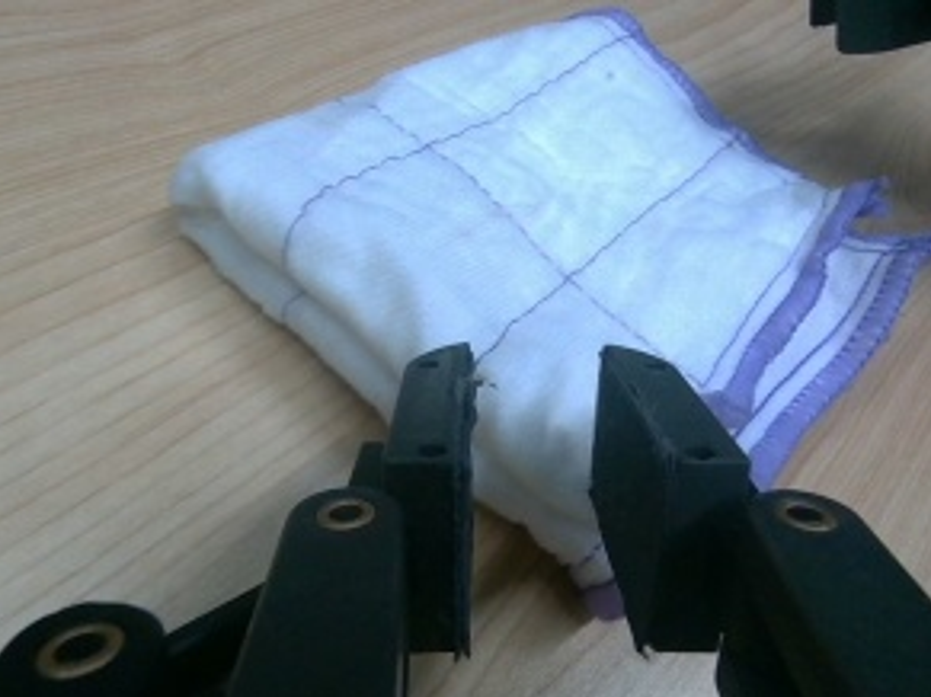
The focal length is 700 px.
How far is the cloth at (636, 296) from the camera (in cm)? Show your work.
Physical size ≈ 13.0 cm
Endpoints: (390, 75), (797, 440)
Size in pixels = √((797 - 390)² + (440 - 75)²) = 547 px
Distance from the camera = focal length × physical size / size in pixels = 700 × 13.0 / 547 = 16.6 cm
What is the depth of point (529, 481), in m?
0.107
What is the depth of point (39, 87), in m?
0.180
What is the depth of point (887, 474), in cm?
16.4
